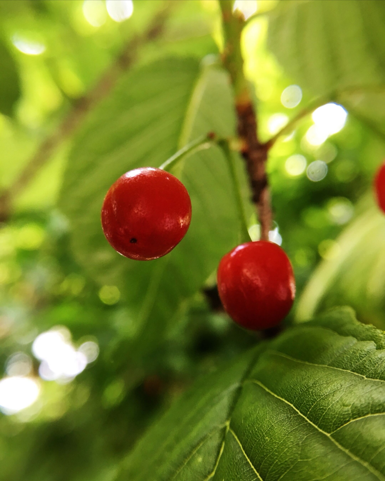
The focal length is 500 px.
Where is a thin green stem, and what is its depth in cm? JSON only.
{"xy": [237, 188], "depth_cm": 10.8}
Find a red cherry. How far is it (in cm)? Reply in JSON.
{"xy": [145, 213], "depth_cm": 8.4}
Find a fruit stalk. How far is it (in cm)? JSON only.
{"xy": [188, 150], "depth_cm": 10.0}
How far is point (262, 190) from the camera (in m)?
0.127
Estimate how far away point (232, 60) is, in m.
0.124
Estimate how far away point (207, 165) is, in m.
0.149
